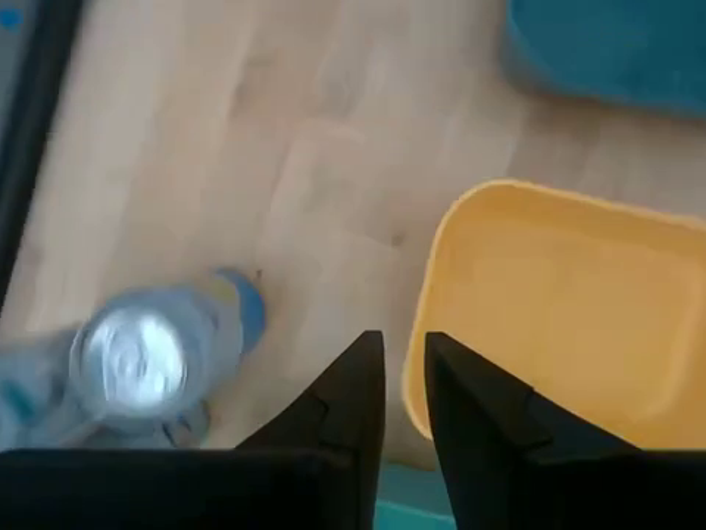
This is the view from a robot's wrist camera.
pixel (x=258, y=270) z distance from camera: 13.1 inches.
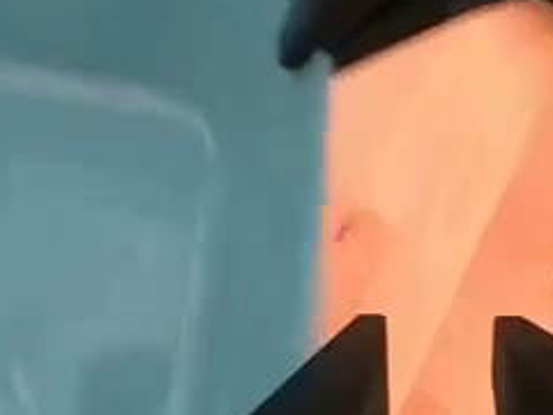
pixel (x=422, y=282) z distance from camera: 16.3 inches.
